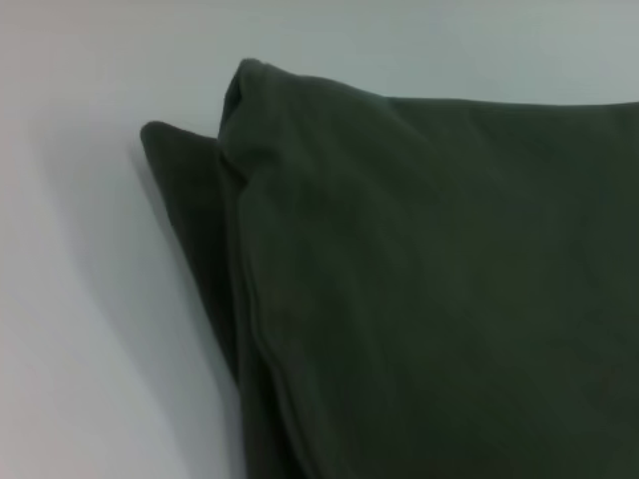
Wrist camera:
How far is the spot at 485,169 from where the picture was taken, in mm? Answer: It's 363 mm away.
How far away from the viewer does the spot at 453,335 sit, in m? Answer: About 0.287 m from the camera.
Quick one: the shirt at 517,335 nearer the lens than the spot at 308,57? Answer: Yep
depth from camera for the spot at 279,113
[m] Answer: It's 0.332 m away.
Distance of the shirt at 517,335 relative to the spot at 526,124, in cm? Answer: About 13.9 cm, straight-line.
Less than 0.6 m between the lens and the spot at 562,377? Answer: Yep
